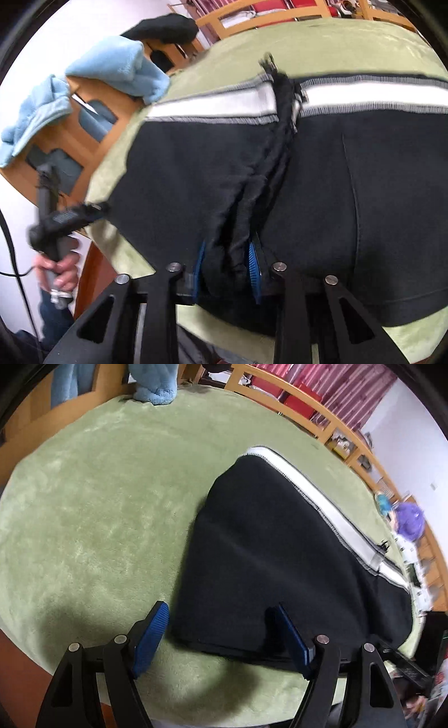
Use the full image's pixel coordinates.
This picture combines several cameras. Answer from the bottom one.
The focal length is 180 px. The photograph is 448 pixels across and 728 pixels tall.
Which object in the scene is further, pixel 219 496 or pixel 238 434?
pixel 238 434

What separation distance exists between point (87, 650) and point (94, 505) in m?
0.131

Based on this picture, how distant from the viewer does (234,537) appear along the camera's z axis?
154mm

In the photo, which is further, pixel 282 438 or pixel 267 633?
pixel 282 438

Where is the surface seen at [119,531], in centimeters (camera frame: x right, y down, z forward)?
(-8.9, -1.4, 13.2)

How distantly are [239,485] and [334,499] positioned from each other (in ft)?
1.258

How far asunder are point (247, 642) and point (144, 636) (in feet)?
0.232

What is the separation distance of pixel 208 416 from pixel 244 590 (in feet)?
1.546

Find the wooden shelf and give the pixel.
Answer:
(350, 445)

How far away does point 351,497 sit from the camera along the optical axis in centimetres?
55.7

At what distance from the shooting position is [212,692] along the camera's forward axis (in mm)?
97

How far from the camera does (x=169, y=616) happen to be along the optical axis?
0.116 meters

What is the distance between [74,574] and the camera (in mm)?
96

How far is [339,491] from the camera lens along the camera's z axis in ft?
1.599

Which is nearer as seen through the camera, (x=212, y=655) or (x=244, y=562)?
(x=212, y=655)

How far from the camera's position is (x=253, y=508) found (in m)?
0.166

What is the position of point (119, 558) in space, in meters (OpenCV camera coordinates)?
(-0.081, 0.008, 0.121)

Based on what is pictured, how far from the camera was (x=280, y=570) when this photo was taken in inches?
6.00
